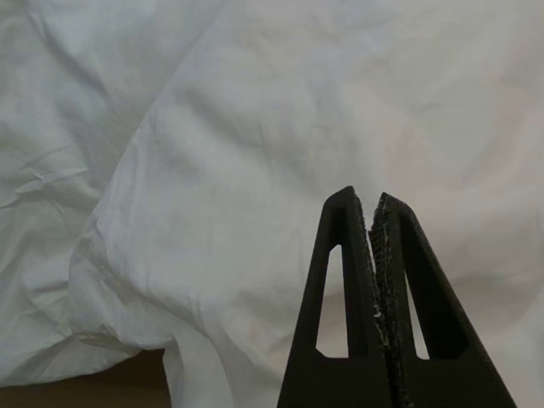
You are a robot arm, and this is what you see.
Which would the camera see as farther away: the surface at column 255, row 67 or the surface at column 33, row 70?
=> the surface at column 33, row 70
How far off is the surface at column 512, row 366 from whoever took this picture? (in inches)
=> 9.2 in
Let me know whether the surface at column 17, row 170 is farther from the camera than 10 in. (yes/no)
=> yes
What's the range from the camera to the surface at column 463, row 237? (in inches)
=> 7.6 in
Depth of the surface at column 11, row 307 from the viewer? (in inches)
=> 16.3 in
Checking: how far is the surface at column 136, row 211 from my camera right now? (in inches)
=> 10.2 in
